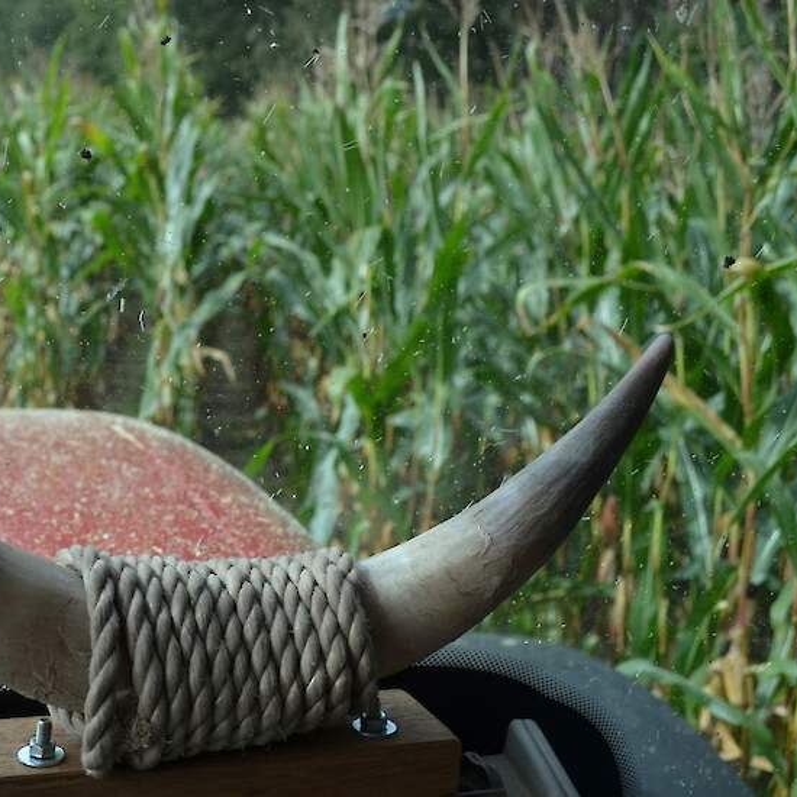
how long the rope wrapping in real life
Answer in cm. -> Approximately 11.9 cm.
